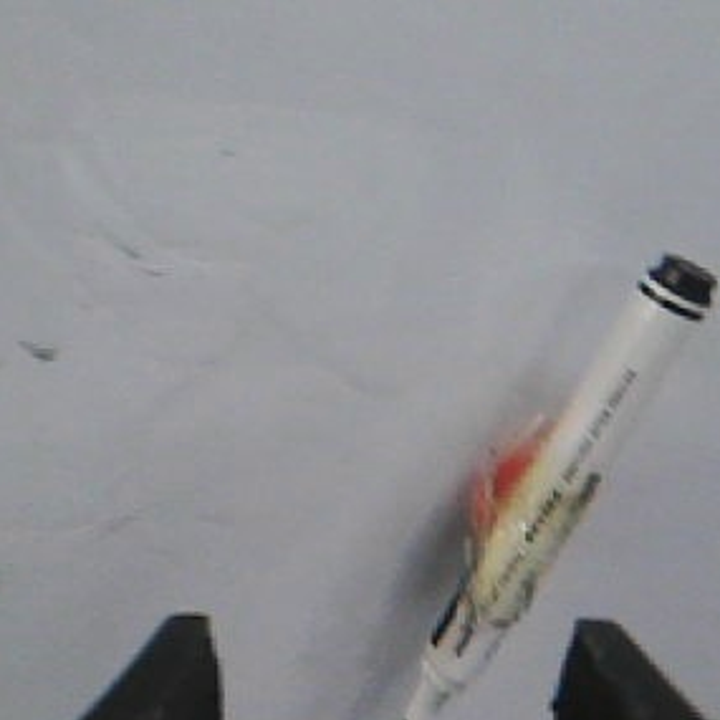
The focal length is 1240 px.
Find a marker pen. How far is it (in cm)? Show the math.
Position in the image: (534, 491)
Endpoints: (416, 685), (676, 258)
Apparent size = sqrt((676 - 416)^2 + (685 - 258)^2) = 500 px
Actual size ≈ 11.8 cm
Depth = focal length * actual size / apparent size = 1240 * 11.8 / 500 = 29.3 cm
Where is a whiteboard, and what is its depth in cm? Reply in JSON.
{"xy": [107, 188], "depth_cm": 23.4}
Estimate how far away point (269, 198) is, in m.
0.245
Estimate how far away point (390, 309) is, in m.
0.265
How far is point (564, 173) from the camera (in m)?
0.262
